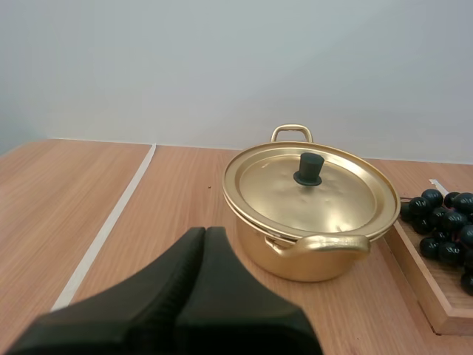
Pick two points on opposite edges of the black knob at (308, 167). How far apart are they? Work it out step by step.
True size ≈ 3.2 cm
Endpoints: (306, 184), (311, 152)
Size in the image = sqrt((311 - 306)^2 + (184 - 152)^2) = 32 px
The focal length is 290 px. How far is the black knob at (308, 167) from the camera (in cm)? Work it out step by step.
Distance = focal length * true size / size in the image = 290 * 3.2 / 32 = 29.0 cm
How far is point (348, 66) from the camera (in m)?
0.426
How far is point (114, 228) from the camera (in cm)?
32.2
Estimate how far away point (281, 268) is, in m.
0.264
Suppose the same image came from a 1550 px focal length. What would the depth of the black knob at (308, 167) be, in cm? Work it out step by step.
Distance = focal length * true size / size in the image = 1550 * 3.2 / 32 = 155.0 cm
